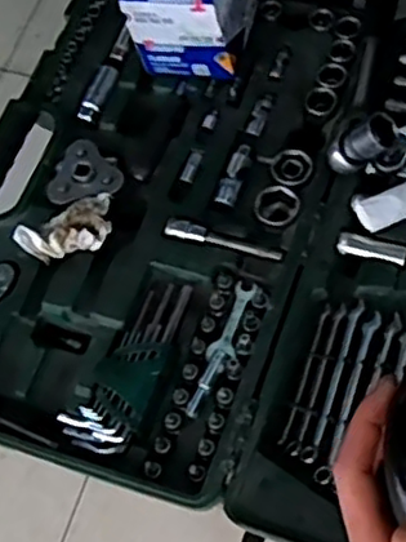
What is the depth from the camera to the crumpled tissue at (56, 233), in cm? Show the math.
Edges: (12, 239), (111, 199)
Actual size across the line of sight ≈ 10.1 cm
Size in pixels = √((111 - 12)² + (239 - 199)²) = 107 px
Focal length ≈ 790 px
Depth = focal length · actual size / size in pixels = 790 · 10.1 / 107 = 74.6 cm
